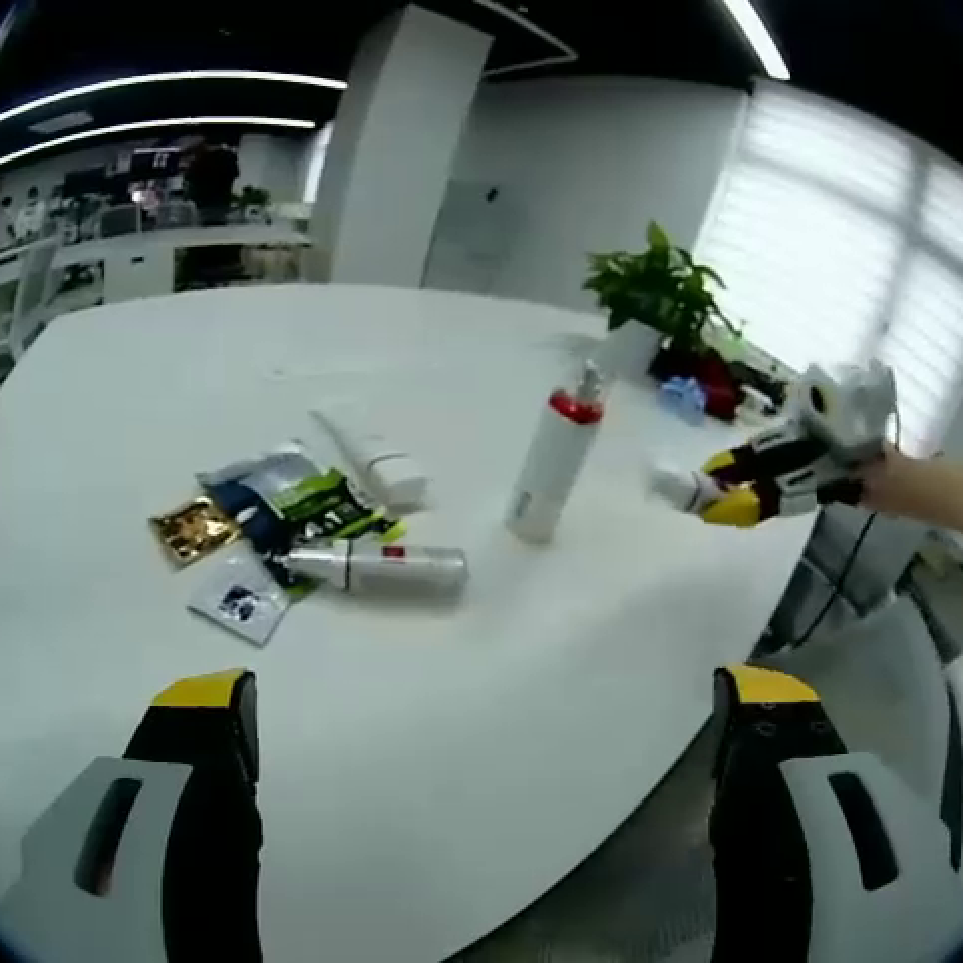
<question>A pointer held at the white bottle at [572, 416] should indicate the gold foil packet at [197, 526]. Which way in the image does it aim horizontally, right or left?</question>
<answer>left</answer>
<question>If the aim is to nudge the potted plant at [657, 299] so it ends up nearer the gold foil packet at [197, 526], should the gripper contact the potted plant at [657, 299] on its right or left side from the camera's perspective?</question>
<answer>right</answer>
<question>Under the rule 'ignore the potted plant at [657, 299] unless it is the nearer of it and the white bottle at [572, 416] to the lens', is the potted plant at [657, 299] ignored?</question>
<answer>yes</answer>
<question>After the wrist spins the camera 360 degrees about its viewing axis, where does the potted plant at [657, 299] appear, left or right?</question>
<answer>right</answer>
